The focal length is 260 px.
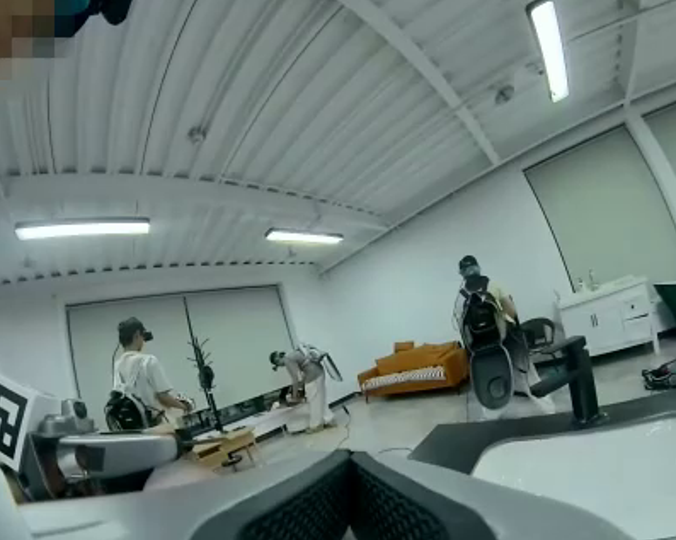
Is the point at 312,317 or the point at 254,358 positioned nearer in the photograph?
the point at 254,358

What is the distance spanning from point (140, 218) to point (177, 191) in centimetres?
39.2

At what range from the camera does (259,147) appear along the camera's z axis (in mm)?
2175

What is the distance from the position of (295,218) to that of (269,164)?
3.905 ft

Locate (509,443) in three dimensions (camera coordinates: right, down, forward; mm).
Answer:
(365, 347, 391)

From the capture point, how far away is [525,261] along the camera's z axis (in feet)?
9.20

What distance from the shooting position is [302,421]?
334.7 centimetres

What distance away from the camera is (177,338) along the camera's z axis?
3408 mm

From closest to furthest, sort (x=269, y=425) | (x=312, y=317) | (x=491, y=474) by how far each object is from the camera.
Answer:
(x=491, y=474) < (x=269, y=425) < (x=312, y=317)

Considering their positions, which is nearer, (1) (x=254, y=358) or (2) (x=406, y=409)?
(2) (x=406, y=409)

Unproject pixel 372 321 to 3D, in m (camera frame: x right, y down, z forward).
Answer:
(0.609, 0.900, 4.502)

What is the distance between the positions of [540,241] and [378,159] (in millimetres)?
2145

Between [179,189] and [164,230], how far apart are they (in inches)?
36.52

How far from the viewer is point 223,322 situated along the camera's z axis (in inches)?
155.21

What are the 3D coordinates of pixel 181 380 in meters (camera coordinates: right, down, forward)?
(-2.308, 1.495, 3.187)

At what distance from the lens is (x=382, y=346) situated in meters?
4.34

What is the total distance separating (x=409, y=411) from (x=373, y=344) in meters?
1.75

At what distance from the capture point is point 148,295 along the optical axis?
129.86 inches

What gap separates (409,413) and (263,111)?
3352 mm

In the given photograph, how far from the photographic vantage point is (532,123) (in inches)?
98.00

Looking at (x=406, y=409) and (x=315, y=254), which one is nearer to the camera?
(x=406, y=409)

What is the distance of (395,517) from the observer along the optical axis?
0.05 metres

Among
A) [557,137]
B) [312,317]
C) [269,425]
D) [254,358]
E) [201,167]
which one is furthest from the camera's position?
[312,317]
